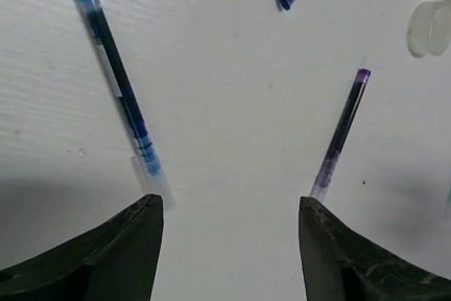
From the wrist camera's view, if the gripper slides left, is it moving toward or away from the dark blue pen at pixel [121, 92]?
toward
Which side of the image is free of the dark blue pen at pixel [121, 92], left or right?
right
